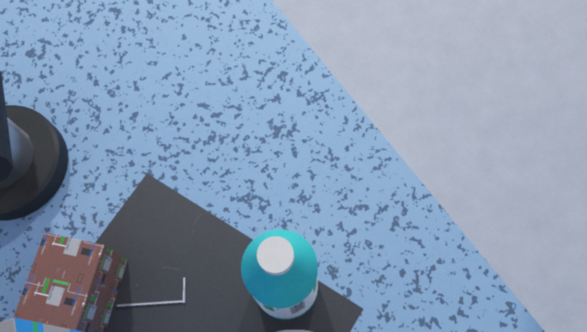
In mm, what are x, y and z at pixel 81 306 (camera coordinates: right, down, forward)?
(-208, 138, 581)

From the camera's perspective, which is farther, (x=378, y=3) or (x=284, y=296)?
(x=378, y=3)

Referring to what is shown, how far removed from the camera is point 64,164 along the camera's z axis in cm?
70.4

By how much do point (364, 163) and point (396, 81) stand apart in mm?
907

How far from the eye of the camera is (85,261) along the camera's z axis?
0.60 meters

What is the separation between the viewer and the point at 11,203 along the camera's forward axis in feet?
2.19

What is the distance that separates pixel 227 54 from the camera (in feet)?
2.50

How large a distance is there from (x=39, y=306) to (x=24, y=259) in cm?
12.1

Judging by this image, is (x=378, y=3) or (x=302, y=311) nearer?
(x=302, y=311)

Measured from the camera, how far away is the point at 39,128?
0.70 m

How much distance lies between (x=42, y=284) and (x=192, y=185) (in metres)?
0.20

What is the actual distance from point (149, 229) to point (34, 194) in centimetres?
13.4

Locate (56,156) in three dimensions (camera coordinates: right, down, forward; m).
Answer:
(-0.275, -0.011, 0.688)

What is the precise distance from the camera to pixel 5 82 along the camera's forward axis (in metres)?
0.76

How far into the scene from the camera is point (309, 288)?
52.8 centimetres

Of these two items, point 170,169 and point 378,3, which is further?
point 378,3

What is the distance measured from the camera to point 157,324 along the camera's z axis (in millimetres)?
651
